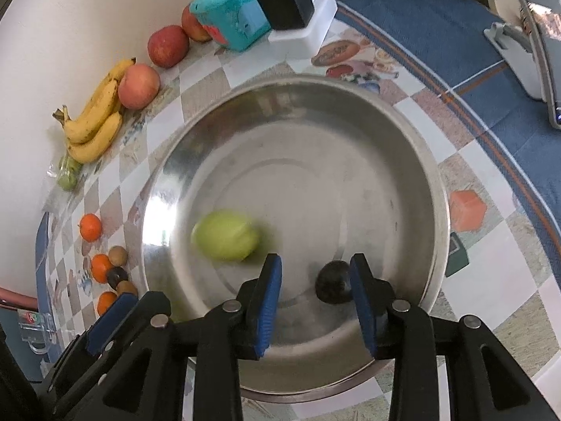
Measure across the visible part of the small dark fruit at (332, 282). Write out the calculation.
Real size ~ 2.7 cm
Opposite edges: (330, 261), (335, 305)
Size in the image = sqrt((335 - 330)**2 + (305 - 261)**2) = 44 px
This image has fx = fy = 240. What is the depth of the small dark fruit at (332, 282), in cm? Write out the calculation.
Distance from the camera = focal length * real size / size in the image = 240 * 2.7 / 44 = 14.7 cm
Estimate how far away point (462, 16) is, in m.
0.191
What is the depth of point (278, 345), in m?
0.145
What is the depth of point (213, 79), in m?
0.249
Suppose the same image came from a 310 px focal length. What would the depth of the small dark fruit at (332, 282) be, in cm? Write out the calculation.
Distance from the camera = focal length * real size / size in the image = 310 * 2.7 / 44 = 19.0 cm
